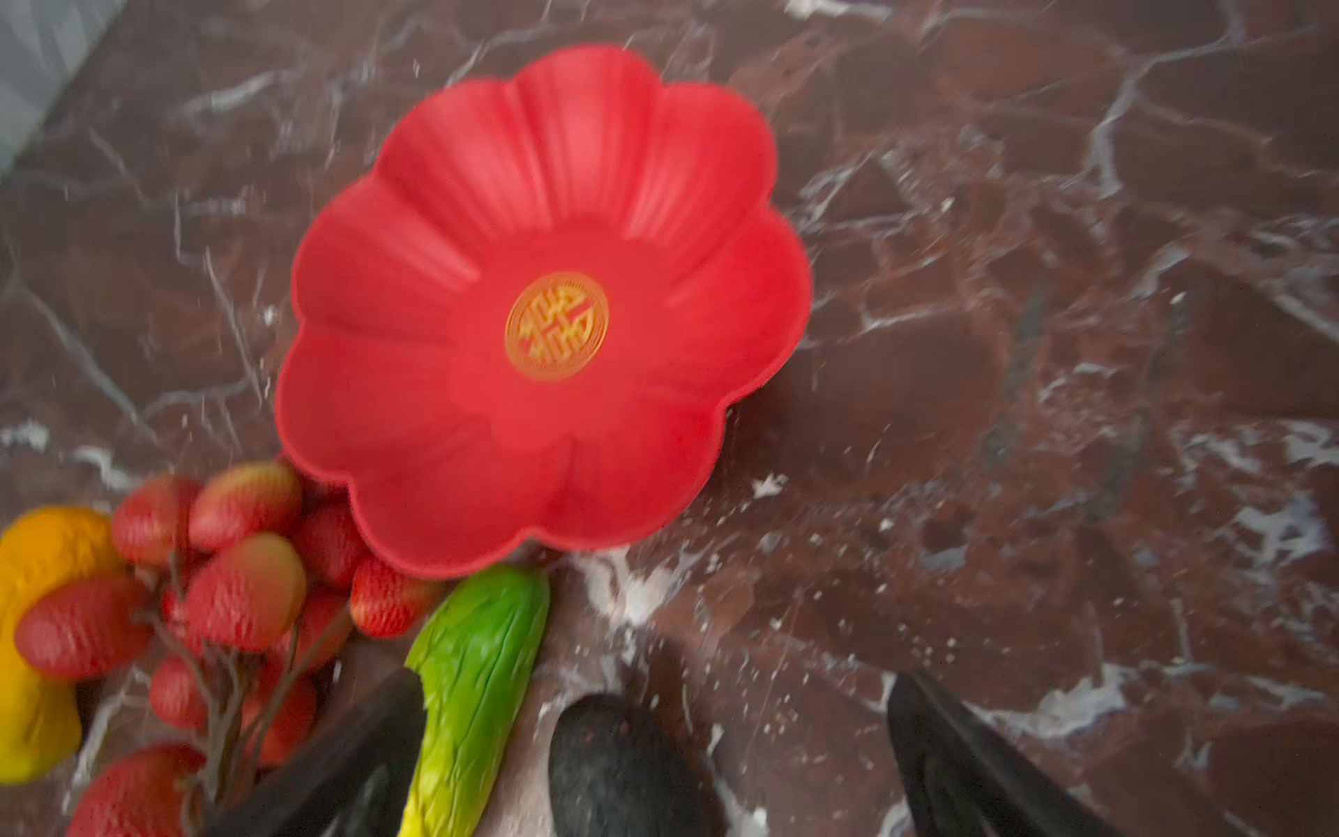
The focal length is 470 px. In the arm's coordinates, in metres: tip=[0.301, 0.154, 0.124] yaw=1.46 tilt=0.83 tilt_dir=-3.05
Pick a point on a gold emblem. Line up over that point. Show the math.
Gold emblem: pixel (560, 312)
Spot straight below the gripper: (704, 641)
Offset right in the image: about -0.073 m
Offset up in the image: about 0.159 m
Image right, in the arm's axes = (cos(yaw), sin(yaw)) = (cos(1.46), sin(1.46)) = (0.111, 0.994)
Image up, in the arm's axes = (-sin(yaw), cos(yaw)) = (-0.994, 0.111)
Move = offset right * image right + offset up * image up = -0.073 * (0.111, 0.994) + 0.159 * (-0.994, 0.111) = (-0.166, -0.055) m
New position = tip + move = (0.301, 0.154) + (-0.166, -0.055) = (0.135, 0.099) m
Distance to move = sqrt((-0.166)^2 + (-0.055)^2) = 0.175 m
Lined up already (within 0.02 m)? 0.175 >= 0.02, so no
